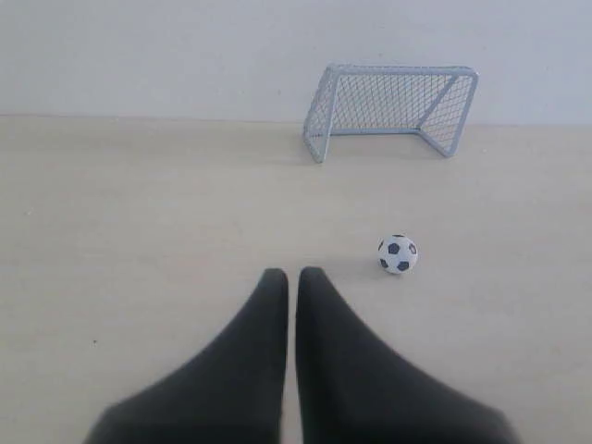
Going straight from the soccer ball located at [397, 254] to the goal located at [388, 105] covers 0.353 m.
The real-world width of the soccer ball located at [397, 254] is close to 0.036 m.
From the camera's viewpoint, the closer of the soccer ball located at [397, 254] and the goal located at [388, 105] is the soccer ball.
